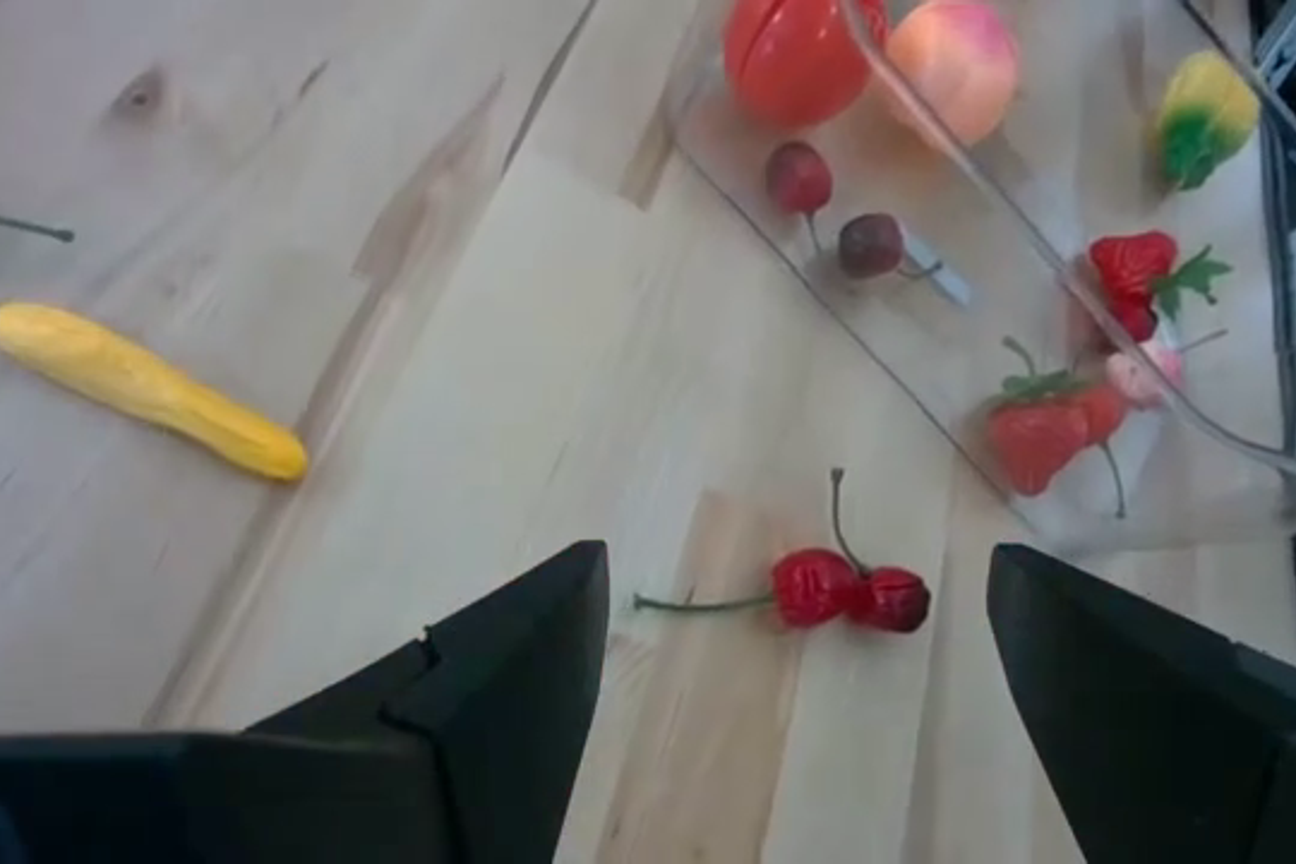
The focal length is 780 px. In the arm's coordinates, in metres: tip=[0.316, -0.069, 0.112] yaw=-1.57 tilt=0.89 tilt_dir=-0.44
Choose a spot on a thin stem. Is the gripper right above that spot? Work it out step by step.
Thin stem: pixel (61, 236)
Spot straight below the gripper: (576, 672)
Error right in the image ≈ -0.130 m
Error up in the image ≈ 0.088 m
Image right, in the arm's axes = (cos(yaw), sin(yaw)) = (cos(-1.57), sin(-1.57)) = (0.001, -1.000)
Image up, in the arm's axes = (-sin(yaw), cos(yaw)) = (1.000, 0.001)
Move = error right * image right + error up * image up = -0.130 * (0.001, -1.000) + 0.088 * (1.000, 0.001) = (0.088, 0.130) m
New position = tip + move = (0.316, -0.069) + (0.088, 0.130) = (0.404, 0.061) m
Length of the move = sqrt(0.088^2 + 0.130^2) = 0.157 m
Lined up (within 0.02 m)? 0.157 >= 0.02, so no
